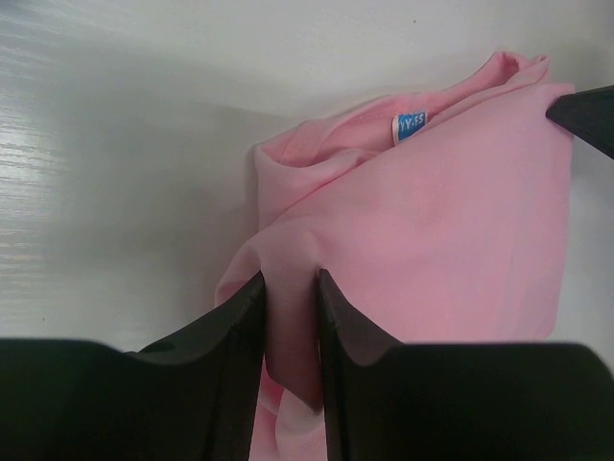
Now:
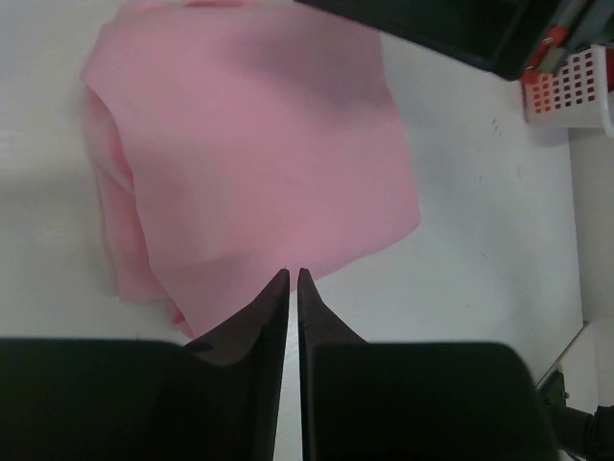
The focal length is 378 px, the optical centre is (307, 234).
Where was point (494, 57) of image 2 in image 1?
moved
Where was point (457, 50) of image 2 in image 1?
moved
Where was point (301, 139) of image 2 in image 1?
[478, 246]
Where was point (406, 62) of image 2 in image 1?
[592, 151]
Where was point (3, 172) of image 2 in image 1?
[168, 214]
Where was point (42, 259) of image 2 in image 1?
[176, 313]
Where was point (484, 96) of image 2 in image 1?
out of view
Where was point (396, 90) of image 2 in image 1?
[571, 182]
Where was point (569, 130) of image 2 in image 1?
out of view
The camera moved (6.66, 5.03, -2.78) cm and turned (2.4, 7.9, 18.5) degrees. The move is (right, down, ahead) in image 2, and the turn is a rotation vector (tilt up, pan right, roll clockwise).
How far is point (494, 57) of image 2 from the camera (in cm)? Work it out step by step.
Match in image 1: it moved, so can't triangulate
Depth ≈ 14.5 cm
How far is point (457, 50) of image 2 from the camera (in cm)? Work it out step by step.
Match in image 1: it moved, so can't triangulate
Depth ≈ 14.8 cm
